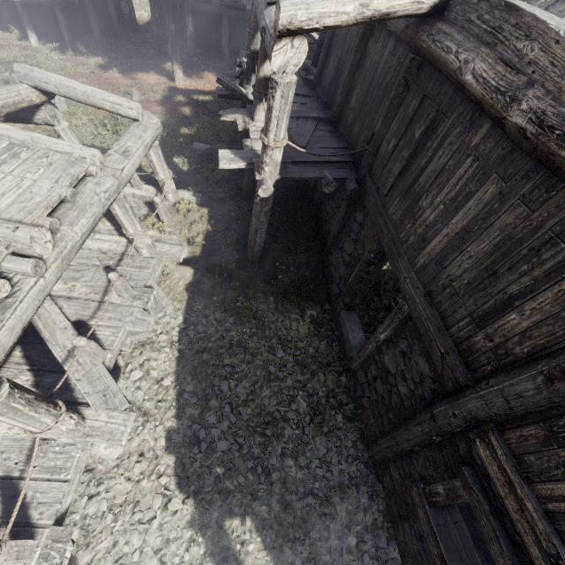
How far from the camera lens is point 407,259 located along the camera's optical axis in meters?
4.74

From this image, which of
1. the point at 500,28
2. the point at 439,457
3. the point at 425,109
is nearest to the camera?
the point at 500,28

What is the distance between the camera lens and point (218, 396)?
21.9ft

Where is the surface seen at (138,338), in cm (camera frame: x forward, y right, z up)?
(648, -329, -127)

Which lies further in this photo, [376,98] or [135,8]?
[135,8]

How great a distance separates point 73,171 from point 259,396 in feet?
19.3

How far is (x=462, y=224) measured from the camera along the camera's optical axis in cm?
375

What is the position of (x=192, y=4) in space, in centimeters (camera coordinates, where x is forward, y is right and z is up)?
(1741, -552, 1699)

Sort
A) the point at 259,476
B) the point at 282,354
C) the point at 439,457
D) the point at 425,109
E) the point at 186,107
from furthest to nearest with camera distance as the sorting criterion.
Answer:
1. the point at 186,107
2. the point at 282,354
3. the point at 259,476
4. the point at 425,109
5. the point at 439,457

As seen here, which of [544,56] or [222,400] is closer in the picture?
[544,56]

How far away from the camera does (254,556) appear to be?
5.33m

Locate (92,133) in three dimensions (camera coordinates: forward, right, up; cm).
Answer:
(1156, -772, 605)

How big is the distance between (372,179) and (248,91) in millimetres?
5015

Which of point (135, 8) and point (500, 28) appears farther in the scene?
point (135, 8)

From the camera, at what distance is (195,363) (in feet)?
23.0

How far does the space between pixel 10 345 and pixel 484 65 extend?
6.69 metres

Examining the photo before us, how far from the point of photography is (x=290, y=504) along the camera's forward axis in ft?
19.2

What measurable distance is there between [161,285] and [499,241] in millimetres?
7379

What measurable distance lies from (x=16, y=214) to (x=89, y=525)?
568cm

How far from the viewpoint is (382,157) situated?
545cm

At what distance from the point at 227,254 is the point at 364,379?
4.84 meters

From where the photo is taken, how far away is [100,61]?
17.0m

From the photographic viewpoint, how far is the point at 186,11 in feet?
57.9
